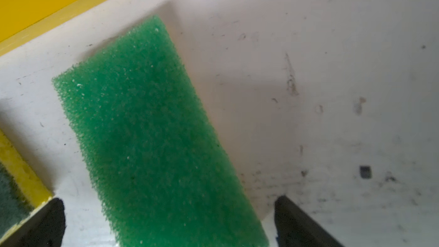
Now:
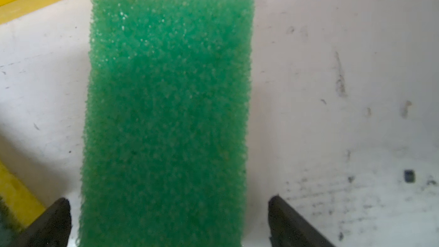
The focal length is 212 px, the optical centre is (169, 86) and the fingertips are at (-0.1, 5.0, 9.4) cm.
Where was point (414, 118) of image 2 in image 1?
[368, 114]
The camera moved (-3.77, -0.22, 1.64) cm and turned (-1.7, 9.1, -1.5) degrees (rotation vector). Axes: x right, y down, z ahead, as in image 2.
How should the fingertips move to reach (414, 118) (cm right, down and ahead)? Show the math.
Match in image 1: (368, 114)
Lens distortion: small
Without the rotation = (368, 114) rotated by (1.7, -9.1, 1.5) degrees = (311, 109)
Parallax in x = 311 - 414 = -103 px
Pixels from centre = 311 - 169 = 142 px
Depth = (focal length * move right - pixels from centre * move ahead) / parallax = (212 * (-3.77) - 142 * 1.64) / (-103) = (-799.24 - 232.88) / (-103) = -1032.12 / (-103) = 10.0 cm
Right of the camera = (x - centre x) * depth / focal length = (414 - 169) * 10.0 / 212 = 11.6 cm
Down from the camera = (y - centre y) * depth / focal length = (118 - 86) * 10.0 / 212 = 1.5 cm
From the fingertips = (right, down, depth) - fingertips = (11.6, 1.5, 10.0) - (-0.1, 5.0, 9.4) = (11.7, -3.5, 0.6) cm
Between the fingers? no
